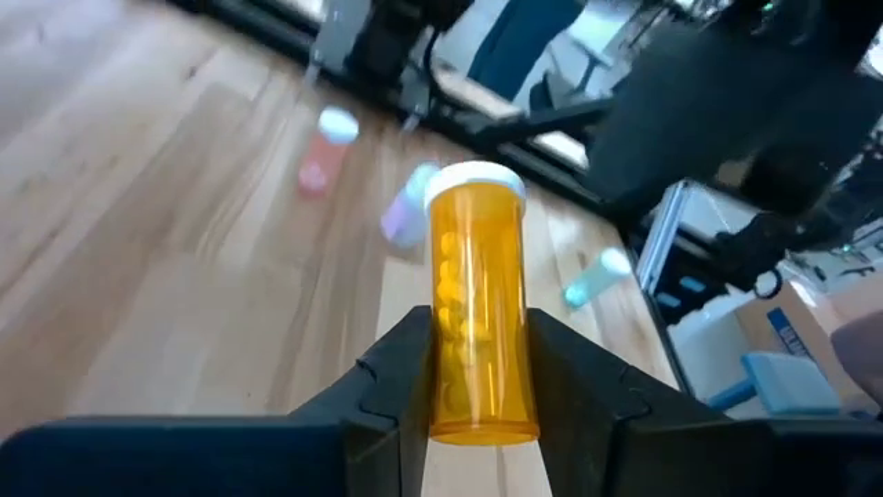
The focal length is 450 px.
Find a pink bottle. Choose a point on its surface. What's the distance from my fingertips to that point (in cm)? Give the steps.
Where the fingertips would meet: at (486, 330), depth ~ 11.0 cm
Pink bottle: at (335, 135), depth ~ 29.8 cm
Forward = object depth - fingertip depth = 29.8 - 11.0 = 18.8 cm
Right of the fingertips ~ -8.3 cm
Down from the fingertips ~ -9.7 cm
Straight-line distance = sqrt(forward**2 + right**2 + down**2) = sqrt(18.8**2 + (-8.3)**2 + (-9.7)**2) = 22.7 cm
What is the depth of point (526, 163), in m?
0.521
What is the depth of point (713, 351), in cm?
240.6
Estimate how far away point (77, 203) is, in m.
0.236
